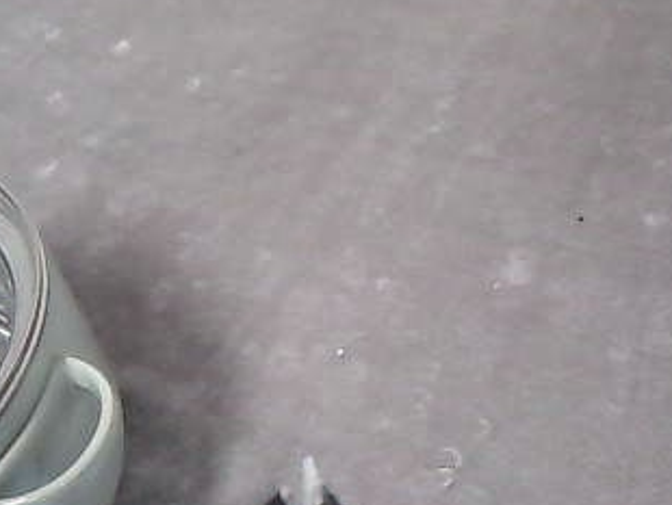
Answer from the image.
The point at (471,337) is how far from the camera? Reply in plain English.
Roughly 20.4 inches from the viewpoint.
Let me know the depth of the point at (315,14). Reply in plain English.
About 29.6 inches from the camera.
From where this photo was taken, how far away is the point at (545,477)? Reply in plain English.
It's 17.9 inches away.
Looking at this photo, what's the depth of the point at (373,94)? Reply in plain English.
About 26.5 inches.
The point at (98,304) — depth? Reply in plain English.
Estimated at 22.0 inches.
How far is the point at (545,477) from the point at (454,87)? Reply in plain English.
The distance is about 12.1 inches.
